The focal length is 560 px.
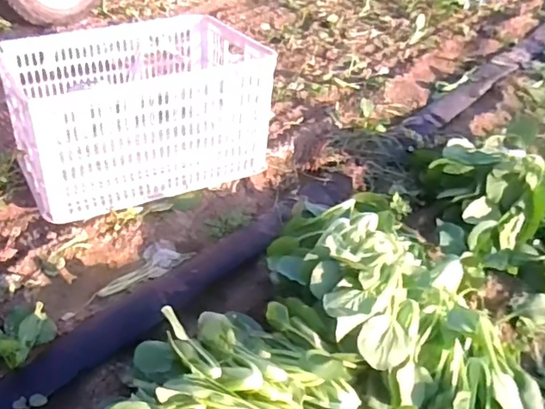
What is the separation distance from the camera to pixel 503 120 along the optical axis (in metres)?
1.914

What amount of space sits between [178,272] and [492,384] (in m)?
0.615

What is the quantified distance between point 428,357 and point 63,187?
818 millimetres

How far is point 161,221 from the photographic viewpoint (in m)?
1.308

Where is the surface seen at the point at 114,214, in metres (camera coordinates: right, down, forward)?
(-0.378, 0.025, 1.297)

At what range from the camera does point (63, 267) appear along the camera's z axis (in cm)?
115.7

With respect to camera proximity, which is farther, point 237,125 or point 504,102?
point 504,102

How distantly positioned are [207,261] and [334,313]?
0.361 m

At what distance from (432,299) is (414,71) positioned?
1309 mm

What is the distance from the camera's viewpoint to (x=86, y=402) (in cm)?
90.3

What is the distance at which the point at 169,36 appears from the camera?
161.8 cm

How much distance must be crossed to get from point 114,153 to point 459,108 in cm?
123.9

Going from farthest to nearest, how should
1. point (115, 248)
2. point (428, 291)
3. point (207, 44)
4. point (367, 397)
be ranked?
point (207, 44) > point (115, 248) > point (428, 291) > point (367, 397)

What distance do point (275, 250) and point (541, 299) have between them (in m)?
0.525

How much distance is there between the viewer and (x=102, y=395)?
3.024 ft

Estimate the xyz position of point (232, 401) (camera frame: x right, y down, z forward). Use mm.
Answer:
(-60, 294, 821)

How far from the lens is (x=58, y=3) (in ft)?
7.319

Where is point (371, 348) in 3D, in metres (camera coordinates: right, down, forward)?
(0.158, 0.237, 0.941)

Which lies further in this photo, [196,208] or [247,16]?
[247,16]

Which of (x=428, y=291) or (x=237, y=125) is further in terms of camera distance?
(x=237, y=125)

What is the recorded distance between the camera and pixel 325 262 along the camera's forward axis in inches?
40.40

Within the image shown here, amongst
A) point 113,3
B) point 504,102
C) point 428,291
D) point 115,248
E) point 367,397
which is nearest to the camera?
point 367,397

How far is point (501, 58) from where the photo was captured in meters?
2.351
